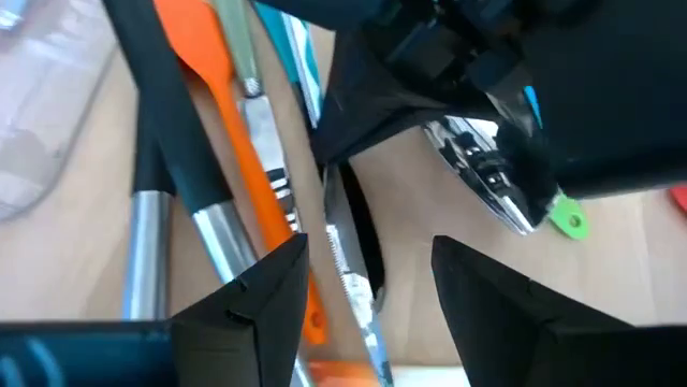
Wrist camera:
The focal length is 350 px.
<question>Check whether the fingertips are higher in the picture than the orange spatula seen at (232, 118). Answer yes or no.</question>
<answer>No.</answer>
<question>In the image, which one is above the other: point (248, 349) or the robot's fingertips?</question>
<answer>In the image, the robot's fingertips are above point (248, 349).</answer>
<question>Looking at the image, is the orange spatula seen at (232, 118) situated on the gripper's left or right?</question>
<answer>I'd say left.</answer>
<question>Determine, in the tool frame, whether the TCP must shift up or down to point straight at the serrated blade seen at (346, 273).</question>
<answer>To aim directly at the serrated blade seen at (346, 273), the end effector must shift, in its own frame, down.</answer>
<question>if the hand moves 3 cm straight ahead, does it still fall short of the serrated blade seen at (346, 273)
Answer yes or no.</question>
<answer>Yes</answer>
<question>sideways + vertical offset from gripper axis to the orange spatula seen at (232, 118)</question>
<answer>It's 0.070 m to the left and 0.027 m up in the gripper's frame.</answer>
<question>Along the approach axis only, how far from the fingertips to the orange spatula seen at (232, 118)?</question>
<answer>Close to 0.092 m.</answer>
